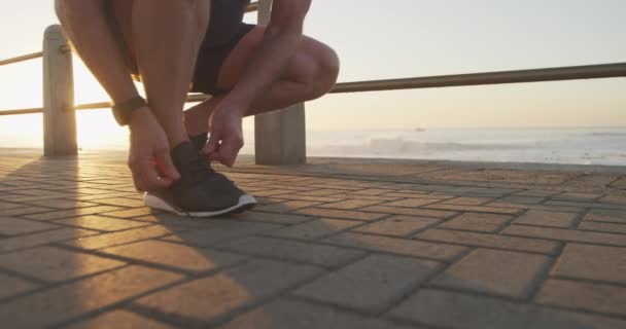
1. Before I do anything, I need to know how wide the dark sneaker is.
0.12 m.
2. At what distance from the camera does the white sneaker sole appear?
1.77 m.
